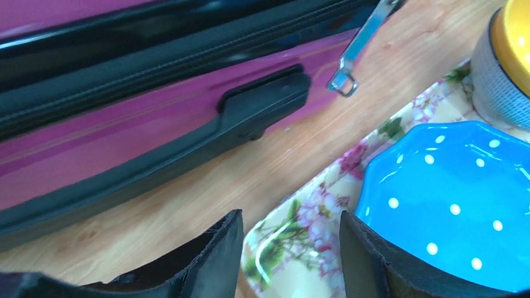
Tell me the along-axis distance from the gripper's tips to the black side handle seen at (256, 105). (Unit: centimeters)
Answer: 3.9 cm in the pointing direction.
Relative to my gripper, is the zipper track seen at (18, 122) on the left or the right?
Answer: That's left.
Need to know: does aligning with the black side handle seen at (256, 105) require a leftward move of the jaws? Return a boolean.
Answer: true
